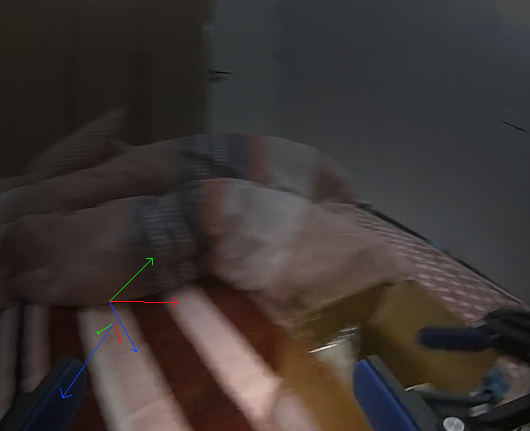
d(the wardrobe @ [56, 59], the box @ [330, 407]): 205.2 cm
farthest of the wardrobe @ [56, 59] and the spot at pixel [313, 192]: The wardrobe @ [56, 59]
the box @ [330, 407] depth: 20.9 cm
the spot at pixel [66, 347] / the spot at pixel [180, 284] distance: 23.8 cm
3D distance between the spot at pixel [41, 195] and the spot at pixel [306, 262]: 54.3 cm
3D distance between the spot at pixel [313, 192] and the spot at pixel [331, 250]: 33.7 cm
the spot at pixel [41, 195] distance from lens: 54.7 cm
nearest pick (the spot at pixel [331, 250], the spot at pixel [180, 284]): The spot at pixel [331, 250]
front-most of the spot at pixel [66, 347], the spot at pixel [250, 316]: The spot at pixel [66, 347]
